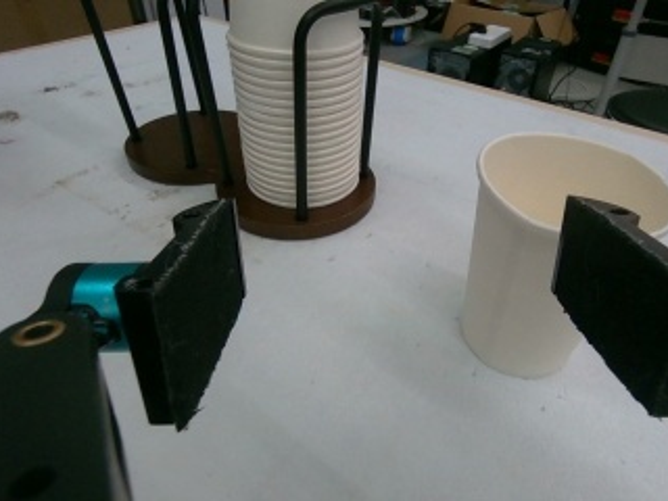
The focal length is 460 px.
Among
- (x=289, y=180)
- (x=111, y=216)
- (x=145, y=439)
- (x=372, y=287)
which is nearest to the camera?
(x=145, y=439)

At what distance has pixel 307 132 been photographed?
254mm

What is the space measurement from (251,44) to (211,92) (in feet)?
0.15

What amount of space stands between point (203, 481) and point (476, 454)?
0.10m

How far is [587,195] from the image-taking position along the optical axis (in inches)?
7.76

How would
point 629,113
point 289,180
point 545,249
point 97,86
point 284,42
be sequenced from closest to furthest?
1. point 545,249
2. point 284,42
3. point 289,180
4. point 97,86
5. point 629,113

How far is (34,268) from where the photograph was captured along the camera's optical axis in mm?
261

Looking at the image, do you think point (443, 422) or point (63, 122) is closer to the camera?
point (443, 422)

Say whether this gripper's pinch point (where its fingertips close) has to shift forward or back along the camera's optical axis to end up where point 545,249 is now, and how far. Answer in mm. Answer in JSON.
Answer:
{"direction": "forward", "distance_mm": 37}

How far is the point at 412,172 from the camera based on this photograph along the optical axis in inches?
13.48

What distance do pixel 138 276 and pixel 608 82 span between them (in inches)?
76.45

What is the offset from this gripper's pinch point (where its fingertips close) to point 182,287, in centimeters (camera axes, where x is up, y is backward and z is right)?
(0.0, 3.4, -4.1)

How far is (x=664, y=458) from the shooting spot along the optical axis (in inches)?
6.76

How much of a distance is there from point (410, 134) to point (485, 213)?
0.24 metres

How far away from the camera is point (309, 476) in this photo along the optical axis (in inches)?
6.70

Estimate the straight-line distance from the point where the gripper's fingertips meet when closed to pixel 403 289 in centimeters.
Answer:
13.7

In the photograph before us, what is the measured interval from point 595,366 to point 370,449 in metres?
0.12

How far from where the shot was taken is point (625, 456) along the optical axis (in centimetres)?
17.3

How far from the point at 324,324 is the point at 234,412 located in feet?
0.20

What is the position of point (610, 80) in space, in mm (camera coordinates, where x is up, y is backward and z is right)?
(623, -1586, 1013)

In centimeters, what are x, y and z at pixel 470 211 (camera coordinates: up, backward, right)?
(2.6, -30.1, 9.3)

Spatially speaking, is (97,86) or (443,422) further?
(97,86)

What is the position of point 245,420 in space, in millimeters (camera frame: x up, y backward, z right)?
(-70, -188, -36)

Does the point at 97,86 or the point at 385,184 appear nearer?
the point at 385,184

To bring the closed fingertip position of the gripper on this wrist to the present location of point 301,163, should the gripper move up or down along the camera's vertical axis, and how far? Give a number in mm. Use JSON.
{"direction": "up", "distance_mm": 54}

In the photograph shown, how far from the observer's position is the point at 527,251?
0.15 meters

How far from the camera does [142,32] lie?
63.5 centimetres
